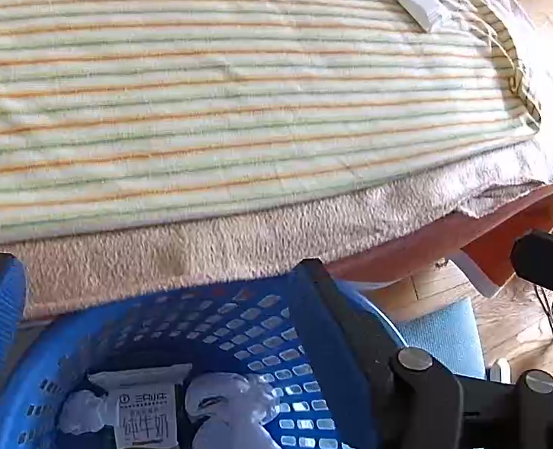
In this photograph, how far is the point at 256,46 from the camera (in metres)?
0.24

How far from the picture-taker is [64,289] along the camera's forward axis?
0.17m

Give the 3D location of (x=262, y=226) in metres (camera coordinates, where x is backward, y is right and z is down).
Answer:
(-0.208, -0.006, 0.001)

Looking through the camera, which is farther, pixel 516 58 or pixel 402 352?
pixel 516 58

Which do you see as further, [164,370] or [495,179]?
[164,370]

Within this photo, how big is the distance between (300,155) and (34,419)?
221mm

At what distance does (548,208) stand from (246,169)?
1.207ft

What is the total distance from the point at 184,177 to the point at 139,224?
3.0 cm

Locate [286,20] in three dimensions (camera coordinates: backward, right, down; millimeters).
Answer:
(-255, 10, -116)

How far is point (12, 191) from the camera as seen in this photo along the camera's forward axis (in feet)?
0.53

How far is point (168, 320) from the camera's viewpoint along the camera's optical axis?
13.86 inches

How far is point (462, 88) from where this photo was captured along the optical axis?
0.31 m

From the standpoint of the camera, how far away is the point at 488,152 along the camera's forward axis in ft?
0.97

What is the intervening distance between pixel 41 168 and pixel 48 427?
243 mm

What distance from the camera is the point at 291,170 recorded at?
0.725ft

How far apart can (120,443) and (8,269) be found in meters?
0.36

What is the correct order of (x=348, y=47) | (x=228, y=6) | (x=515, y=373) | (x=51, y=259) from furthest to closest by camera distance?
(x=515, y=373)
(x=348, y=47)
(x=228, y=6)
(x=51, y=259)

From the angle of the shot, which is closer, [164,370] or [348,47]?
[348,47]

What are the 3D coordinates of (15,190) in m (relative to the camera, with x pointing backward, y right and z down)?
(-0.162, -0.100, -0.011)

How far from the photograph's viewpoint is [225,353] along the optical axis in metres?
0.43

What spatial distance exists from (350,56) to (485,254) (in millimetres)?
336

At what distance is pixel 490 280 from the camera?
0.52 m

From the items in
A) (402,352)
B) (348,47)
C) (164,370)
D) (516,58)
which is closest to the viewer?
(402,352)
